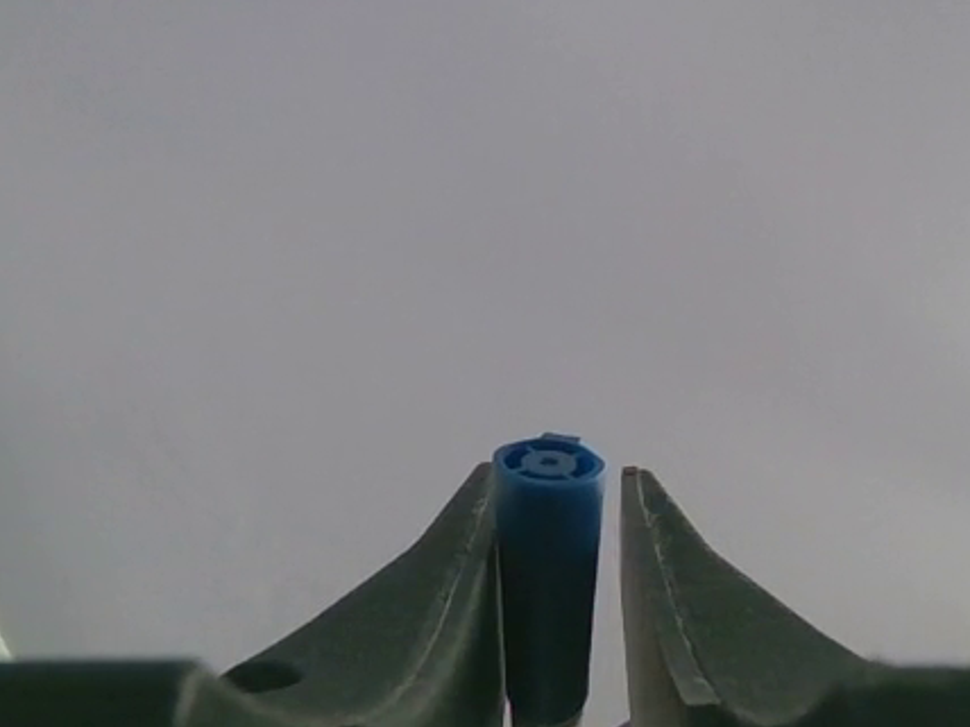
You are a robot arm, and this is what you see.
| end effector lateral offset to the marker at (549,485) | left by 0.2 centimeters |
